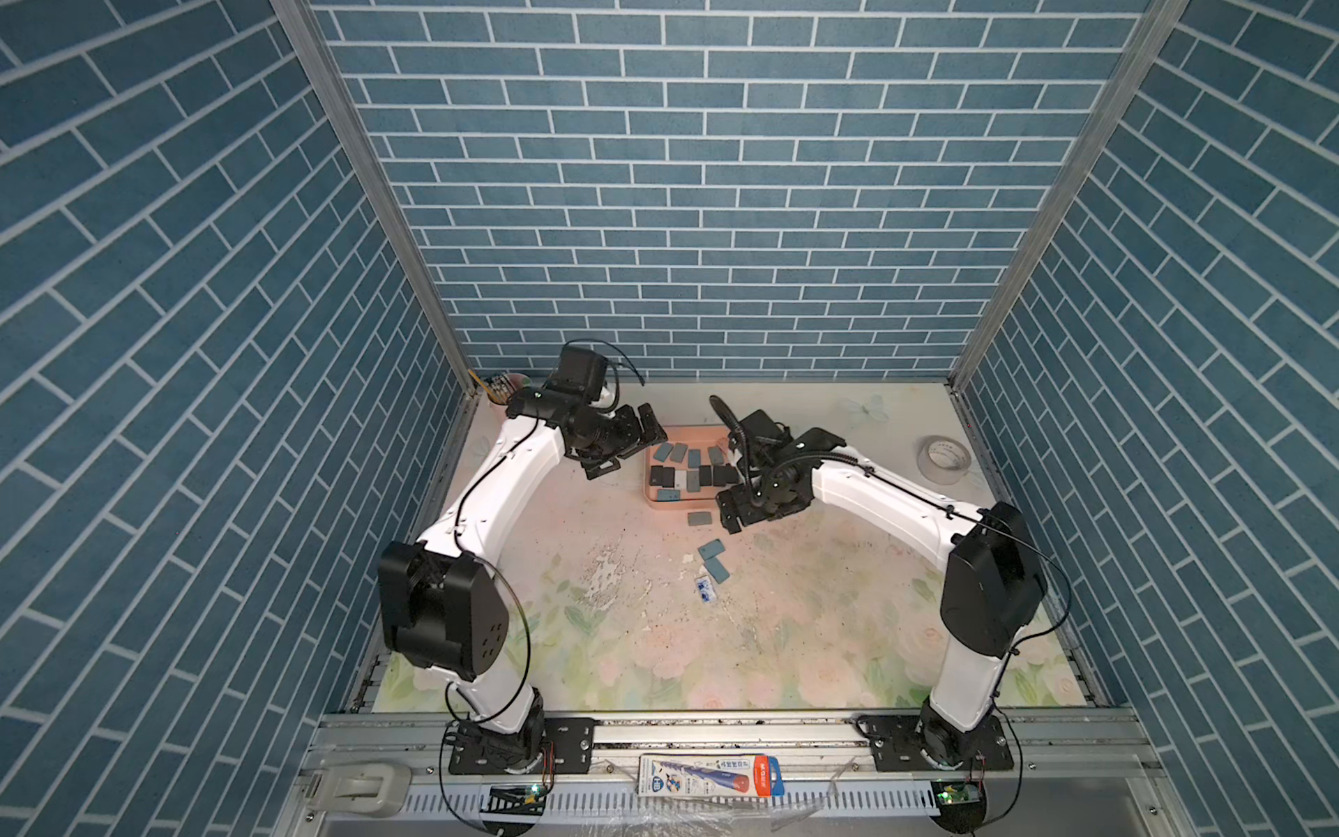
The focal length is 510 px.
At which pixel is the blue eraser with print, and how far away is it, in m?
(710, 550), 0.955 m
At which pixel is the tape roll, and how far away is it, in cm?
(946, 453), 110.6 cm
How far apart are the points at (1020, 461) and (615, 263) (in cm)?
91.8
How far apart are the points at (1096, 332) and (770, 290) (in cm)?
57.1
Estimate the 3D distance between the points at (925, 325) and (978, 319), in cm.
11.3
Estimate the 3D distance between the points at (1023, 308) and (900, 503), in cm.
74.0
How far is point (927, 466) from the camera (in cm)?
105.3
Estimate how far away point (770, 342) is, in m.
1.19
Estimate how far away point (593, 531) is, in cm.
97.9
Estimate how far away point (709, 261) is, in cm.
102.5
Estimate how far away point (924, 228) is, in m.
0.97
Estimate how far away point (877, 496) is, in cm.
55.8
